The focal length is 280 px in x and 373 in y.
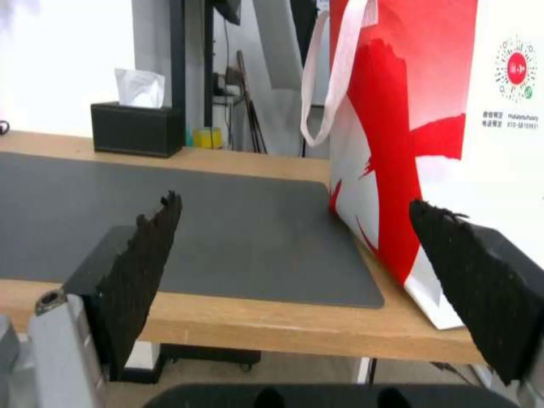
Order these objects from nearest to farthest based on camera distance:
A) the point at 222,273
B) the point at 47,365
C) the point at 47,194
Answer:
the point at 47,365 < the point at 222,273 < the point at 47,194

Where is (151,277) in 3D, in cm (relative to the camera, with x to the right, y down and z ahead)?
(-4.4, 1.9, 9.8)

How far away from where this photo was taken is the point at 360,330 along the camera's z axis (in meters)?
0.275

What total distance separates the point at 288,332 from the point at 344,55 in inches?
8.66

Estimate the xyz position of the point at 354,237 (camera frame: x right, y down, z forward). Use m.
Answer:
(0.129, 0.038, 0.437)

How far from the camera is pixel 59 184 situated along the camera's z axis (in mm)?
519

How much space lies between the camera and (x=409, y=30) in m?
0.265

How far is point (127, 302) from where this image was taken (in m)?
0.082

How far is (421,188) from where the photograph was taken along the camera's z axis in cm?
27.4

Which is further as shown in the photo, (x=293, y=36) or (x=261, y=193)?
(x=293, y=36)

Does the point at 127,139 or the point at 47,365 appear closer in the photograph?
the point at 47,365

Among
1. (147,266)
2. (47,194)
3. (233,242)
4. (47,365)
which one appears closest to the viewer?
(47,365)

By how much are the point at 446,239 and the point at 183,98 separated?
1008 millimetres

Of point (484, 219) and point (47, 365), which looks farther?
point (484, 219)

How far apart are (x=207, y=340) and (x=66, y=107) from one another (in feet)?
2.943

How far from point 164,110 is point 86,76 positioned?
334mm

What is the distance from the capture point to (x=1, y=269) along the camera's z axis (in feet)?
1.008

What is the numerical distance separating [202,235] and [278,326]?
0.183m

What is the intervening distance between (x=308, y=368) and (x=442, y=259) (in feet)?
4.386

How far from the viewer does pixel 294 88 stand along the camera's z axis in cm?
188.8

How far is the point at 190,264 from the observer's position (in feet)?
1.129

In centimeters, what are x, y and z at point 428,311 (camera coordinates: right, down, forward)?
(16.0, 8.1, 28.1)

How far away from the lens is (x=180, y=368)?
4.071ft
